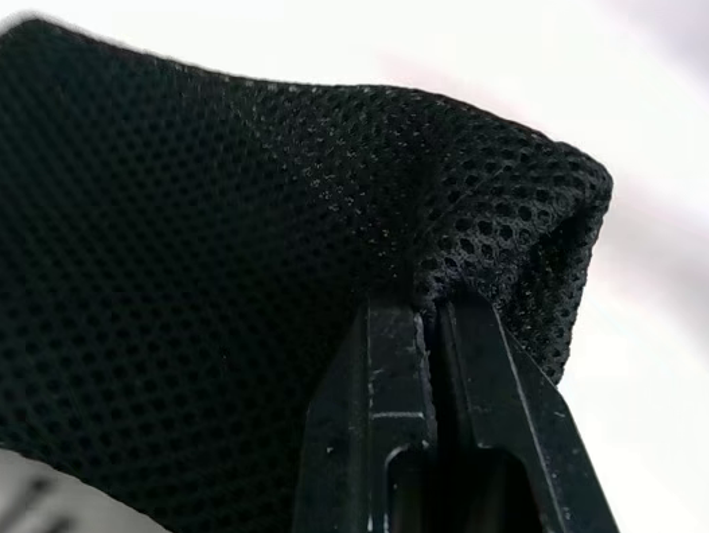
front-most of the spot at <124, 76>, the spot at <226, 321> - the spot at <226, 321>
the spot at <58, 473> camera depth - 10 centimetres
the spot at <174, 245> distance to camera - 11 centimetres
